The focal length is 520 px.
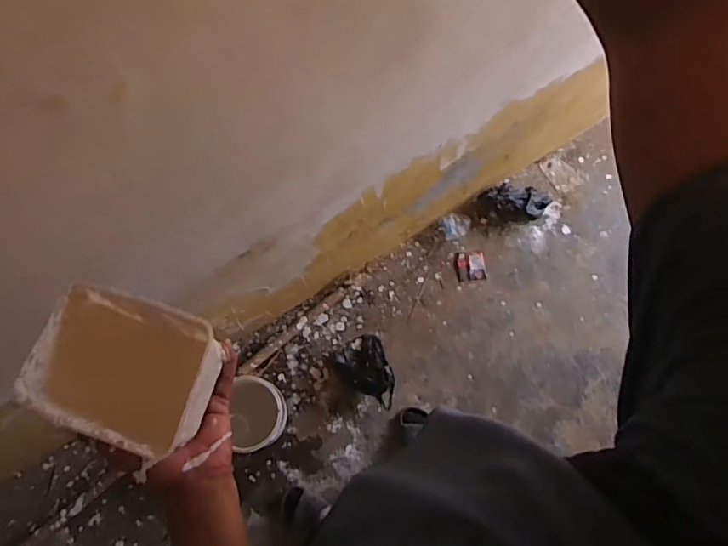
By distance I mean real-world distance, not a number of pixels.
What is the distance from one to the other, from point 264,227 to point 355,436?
75.4 centimetres

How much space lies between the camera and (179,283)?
92.1 cm

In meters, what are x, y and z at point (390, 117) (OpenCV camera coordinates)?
(0.046, -0.265, 0.894)

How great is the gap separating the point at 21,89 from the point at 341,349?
116.1cm

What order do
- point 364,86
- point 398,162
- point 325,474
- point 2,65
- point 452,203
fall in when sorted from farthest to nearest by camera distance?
point 452,203, point 325,474, point 398,162, point 364,86, point 2,65

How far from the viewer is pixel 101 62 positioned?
18.73 inches

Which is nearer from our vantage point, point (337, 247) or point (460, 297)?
point (337, 247)

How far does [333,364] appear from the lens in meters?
1.507

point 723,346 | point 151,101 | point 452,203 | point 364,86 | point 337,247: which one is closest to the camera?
point 723,346

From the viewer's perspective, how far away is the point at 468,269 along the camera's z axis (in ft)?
5.274

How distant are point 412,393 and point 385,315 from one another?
0.790 feet

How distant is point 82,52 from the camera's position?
457mm

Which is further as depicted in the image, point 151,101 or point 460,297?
point 460,297

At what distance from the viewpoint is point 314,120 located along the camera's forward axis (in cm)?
71.9

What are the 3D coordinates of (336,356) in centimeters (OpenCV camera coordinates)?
(-8.0, 24.2, 151.1)

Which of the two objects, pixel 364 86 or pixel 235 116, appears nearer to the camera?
pixel 235 116

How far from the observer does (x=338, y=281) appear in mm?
1548

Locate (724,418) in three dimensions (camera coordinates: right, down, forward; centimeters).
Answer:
(14.0, 5.6, 20.3)

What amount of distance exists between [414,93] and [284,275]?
572 millimetres

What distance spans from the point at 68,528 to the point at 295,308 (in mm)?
801

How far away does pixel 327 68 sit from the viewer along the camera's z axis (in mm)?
642

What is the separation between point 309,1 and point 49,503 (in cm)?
141.4

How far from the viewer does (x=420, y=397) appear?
4.904ft
